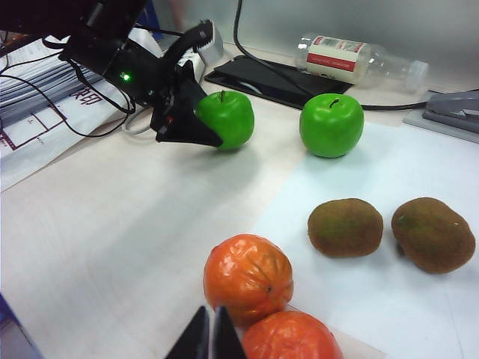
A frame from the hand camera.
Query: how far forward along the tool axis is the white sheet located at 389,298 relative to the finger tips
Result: 0.145 m more.
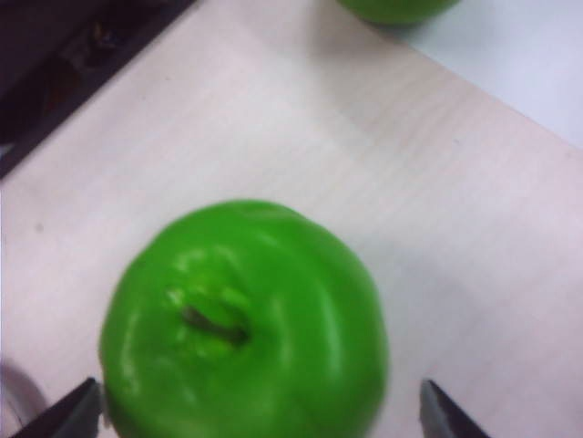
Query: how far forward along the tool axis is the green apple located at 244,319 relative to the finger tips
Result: 0.009 m more.
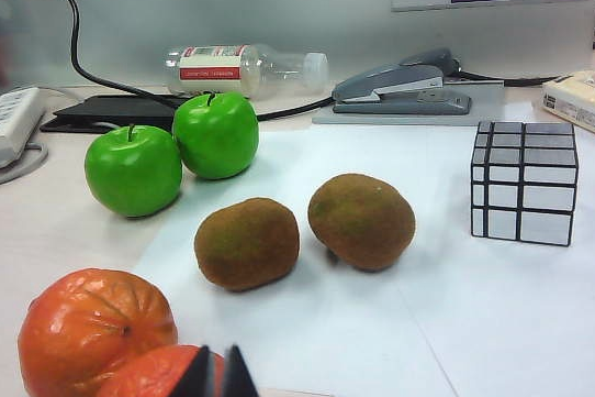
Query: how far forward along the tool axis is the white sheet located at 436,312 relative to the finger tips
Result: 0.139 m more.
